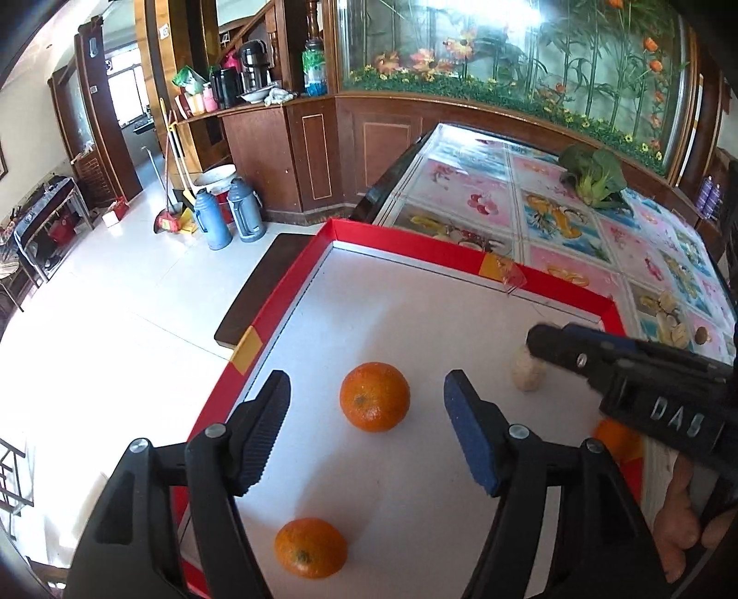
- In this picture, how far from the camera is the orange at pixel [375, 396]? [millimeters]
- 124 mm.
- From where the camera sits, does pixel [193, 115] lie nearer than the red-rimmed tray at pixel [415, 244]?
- No.
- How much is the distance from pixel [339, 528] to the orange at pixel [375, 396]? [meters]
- 0.072 m.
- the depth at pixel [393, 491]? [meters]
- 0.120 m.
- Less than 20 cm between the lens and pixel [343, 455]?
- Yes.
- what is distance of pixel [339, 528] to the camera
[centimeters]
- 10.7 cm.
